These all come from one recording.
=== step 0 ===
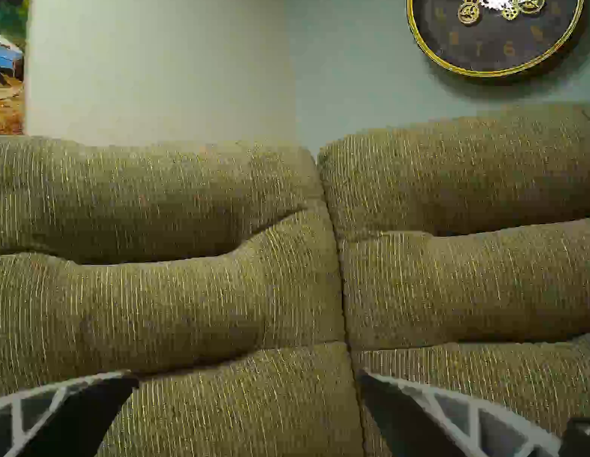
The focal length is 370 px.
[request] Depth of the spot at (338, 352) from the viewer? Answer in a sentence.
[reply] It's 63 centimetres away.
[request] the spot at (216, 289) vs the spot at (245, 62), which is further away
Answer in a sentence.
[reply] The spot at (245, 62) is deeper.
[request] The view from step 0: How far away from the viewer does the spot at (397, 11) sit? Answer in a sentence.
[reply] The depth is 141 centimetres.
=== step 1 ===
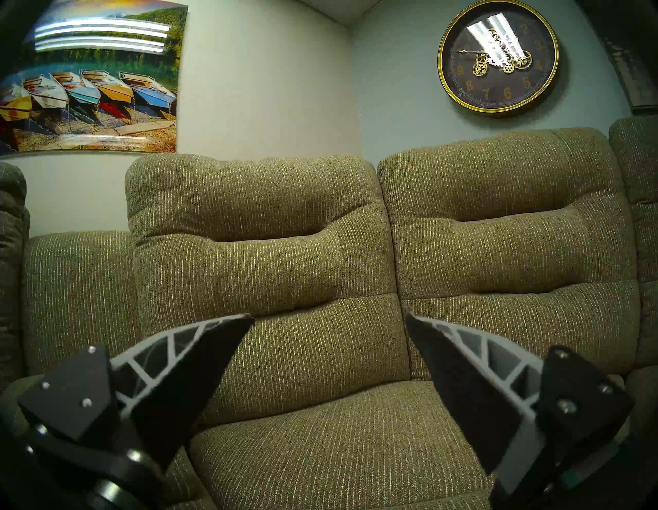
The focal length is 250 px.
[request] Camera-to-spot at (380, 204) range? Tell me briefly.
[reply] 73 centimetres, roughly.
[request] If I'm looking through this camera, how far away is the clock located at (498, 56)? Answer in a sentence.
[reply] The camera is 92 centimetres from the clock located at (498, 56).
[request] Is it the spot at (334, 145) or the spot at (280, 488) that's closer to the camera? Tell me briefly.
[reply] Going with the spot at (280, 488).
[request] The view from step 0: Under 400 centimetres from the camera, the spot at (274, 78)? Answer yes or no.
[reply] Yes.
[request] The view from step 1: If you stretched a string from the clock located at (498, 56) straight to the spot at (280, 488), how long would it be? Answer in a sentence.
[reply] I'd say 159 centimetres.
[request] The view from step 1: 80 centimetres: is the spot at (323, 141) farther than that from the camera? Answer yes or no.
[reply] Yes.
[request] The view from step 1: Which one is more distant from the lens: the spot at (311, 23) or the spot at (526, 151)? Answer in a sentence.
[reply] The spot at (311, 23) is more distant.
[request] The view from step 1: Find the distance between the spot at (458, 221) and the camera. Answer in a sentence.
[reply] The spot at (458, 221) sits about 67 centimetres away.
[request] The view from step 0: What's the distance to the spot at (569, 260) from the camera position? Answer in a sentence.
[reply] I'd estimate 59 centimetres.
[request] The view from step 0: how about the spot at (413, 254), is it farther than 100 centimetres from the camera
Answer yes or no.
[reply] No.
